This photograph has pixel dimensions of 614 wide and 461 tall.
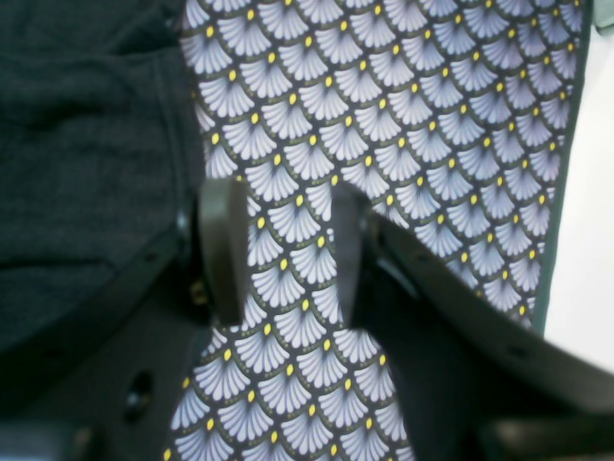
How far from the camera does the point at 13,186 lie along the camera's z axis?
178 millimetres

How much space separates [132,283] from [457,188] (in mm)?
227

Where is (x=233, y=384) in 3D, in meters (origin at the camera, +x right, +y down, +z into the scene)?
(-0.044, 0.092, 0.207)

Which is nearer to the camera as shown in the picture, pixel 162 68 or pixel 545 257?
pixel 162 68

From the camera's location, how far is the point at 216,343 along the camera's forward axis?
8.07 inches

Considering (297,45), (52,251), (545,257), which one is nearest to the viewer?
(52,251)

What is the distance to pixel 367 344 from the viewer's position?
0.229 m

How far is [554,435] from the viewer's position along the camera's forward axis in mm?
42

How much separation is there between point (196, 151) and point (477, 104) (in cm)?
19.5

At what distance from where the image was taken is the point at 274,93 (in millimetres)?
218

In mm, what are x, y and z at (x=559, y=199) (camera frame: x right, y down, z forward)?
(187, -23, 269)

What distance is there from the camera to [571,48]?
27.6 centimetres

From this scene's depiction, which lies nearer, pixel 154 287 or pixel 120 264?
pixel 154 287

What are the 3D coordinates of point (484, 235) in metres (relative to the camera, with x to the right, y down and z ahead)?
(0.123, 0.003, 0.250)

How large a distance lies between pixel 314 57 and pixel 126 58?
4.46 inches

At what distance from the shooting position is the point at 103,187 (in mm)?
190

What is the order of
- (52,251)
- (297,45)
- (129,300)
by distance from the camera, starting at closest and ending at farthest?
(129,300), (52,251), (297,45)

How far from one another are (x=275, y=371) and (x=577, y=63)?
31.8 centimetres

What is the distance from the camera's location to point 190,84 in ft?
0.669

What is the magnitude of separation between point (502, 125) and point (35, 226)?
30.3 cm

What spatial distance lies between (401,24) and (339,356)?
22.6 centimetres

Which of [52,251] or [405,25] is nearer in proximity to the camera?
[52,251]

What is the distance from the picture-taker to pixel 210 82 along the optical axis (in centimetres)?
20.8
